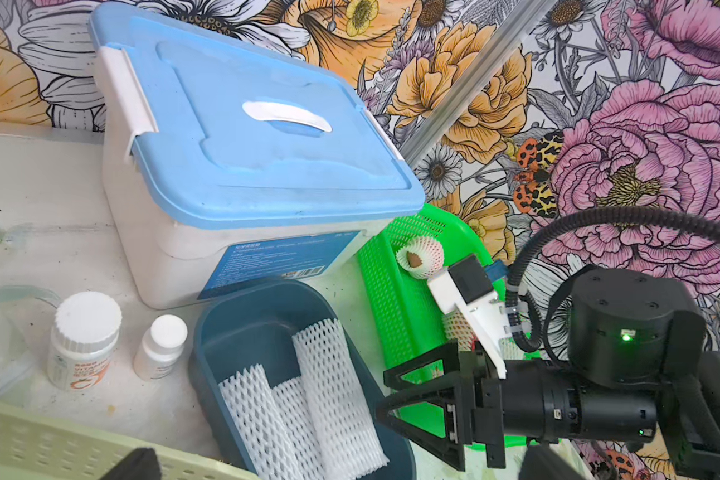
**Question:** Still short of the green basket at pixel x=406, y=311 after the jaws advance 30 in straight ahead?
**Answer:** no

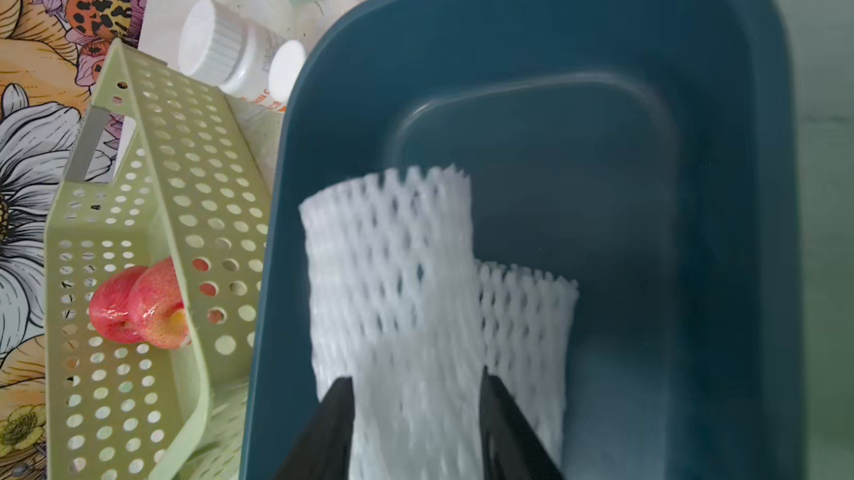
**Question:** Still short of the green basket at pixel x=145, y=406 after the jaws advance 2 in straight ahead?
**Answer:** yes

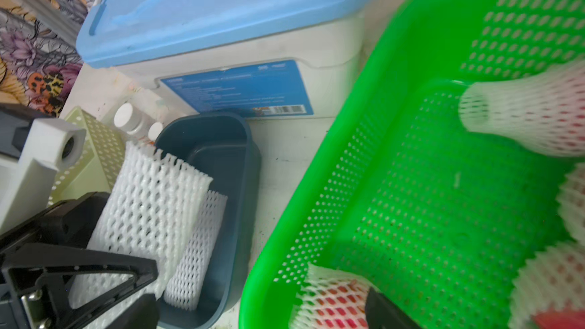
**Question:** Still short of the green basket at pixel x=423, y=206 after the jaws advance 8 in straight ahead?
**Answer:** no

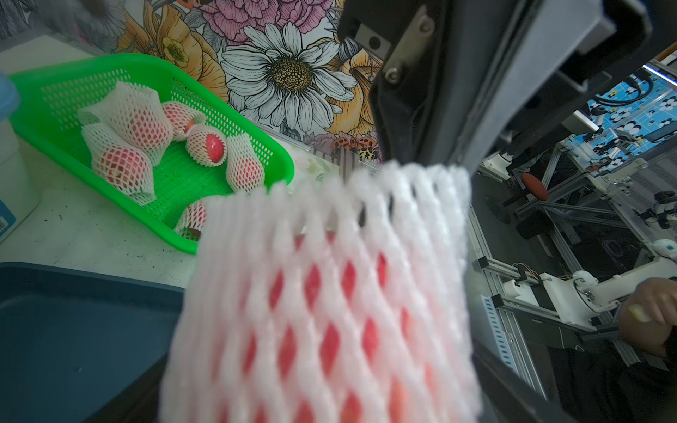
**Question:** Still short of the dark blue plastic tub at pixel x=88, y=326 after the jaws advance 3 in straight ahead?
**Answer:** yes

